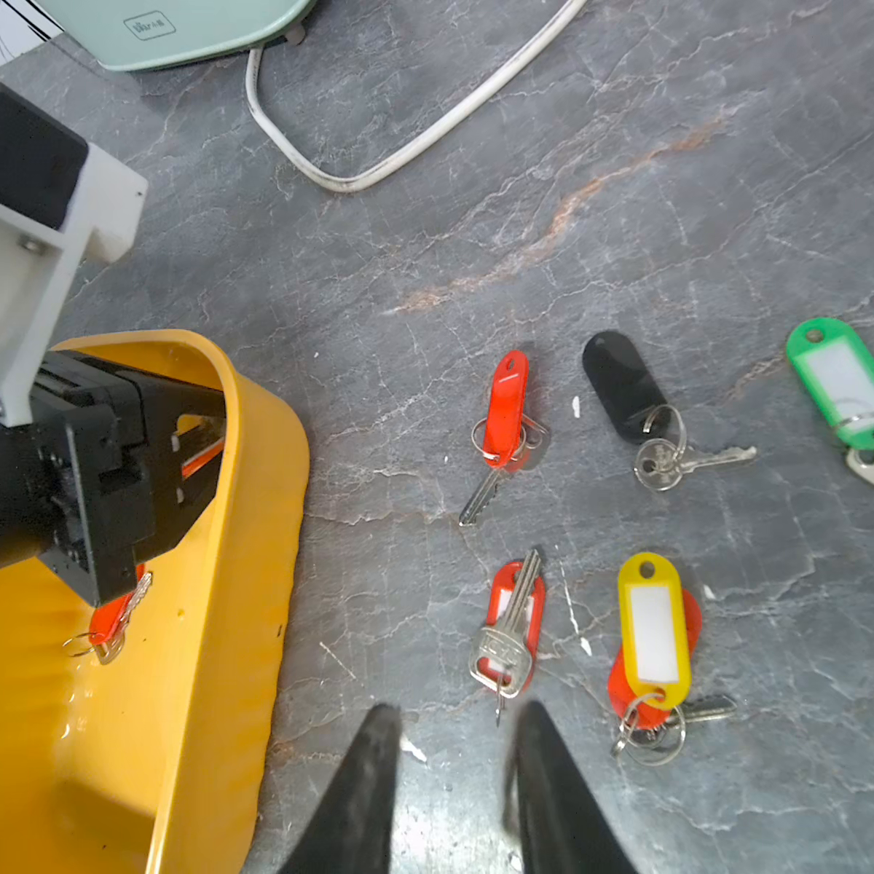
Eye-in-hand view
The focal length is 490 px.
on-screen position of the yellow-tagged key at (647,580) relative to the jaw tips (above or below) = Above.
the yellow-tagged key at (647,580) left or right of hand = Right.
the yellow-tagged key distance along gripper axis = 7.7 centimeters.
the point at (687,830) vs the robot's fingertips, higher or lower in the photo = Lower.
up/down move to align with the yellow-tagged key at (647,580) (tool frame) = Down by 3.8 centimeters.
